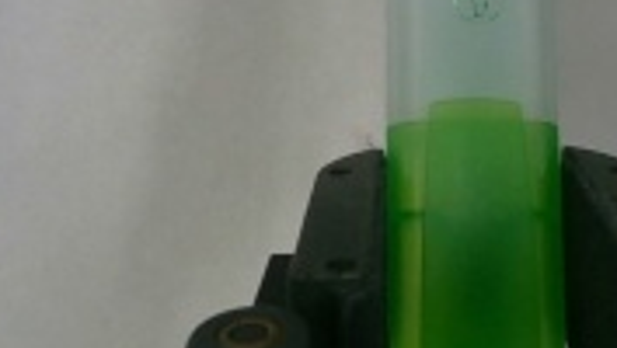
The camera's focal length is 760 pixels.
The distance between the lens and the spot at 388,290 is eight centimetres.
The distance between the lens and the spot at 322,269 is seven centimetres.
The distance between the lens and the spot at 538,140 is eight centimetres.
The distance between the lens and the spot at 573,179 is nine centimetres.
